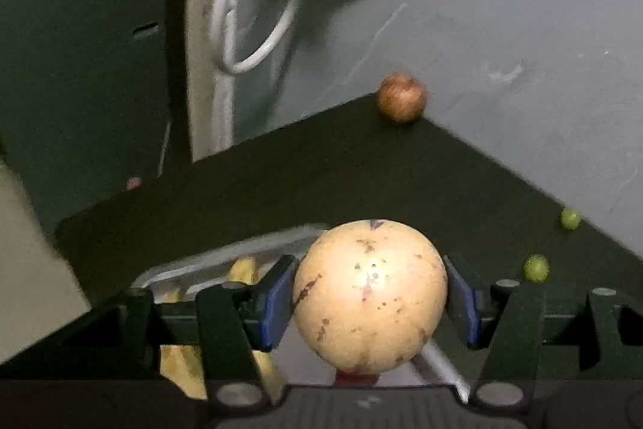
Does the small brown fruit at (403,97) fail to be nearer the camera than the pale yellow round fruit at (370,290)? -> yes
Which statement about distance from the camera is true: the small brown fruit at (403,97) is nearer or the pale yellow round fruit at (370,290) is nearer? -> the pale yellow round fruit is nearer
